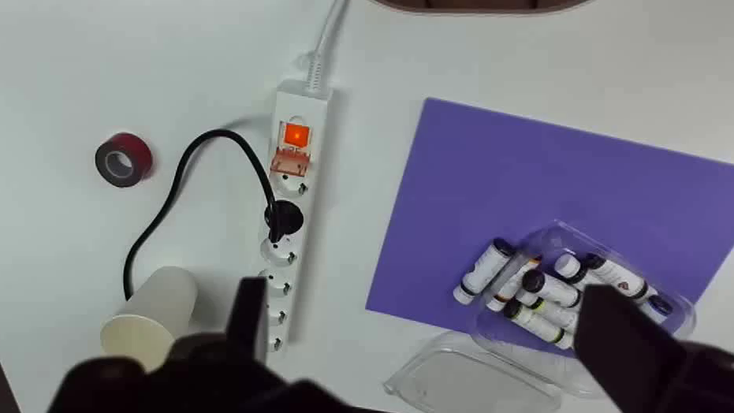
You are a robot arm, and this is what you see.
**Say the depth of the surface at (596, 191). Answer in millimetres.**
Roughly 577 millimeters.

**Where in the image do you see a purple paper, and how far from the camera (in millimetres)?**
(519, 169), 571 millimeters

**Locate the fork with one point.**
This photo doesn't show any fork.

